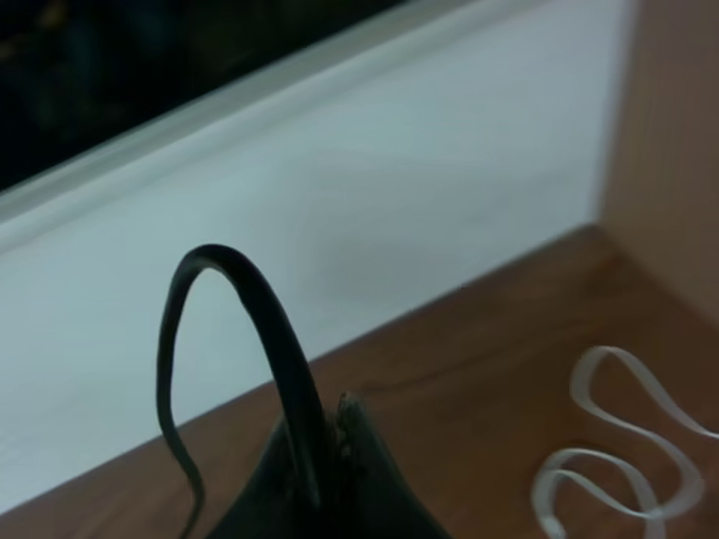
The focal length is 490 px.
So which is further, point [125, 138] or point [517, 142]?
It would be point [517, 142].

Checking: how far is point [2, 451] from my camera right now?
Looks like 524 mm.

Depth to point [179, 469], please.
I'd estimate 603 mm.

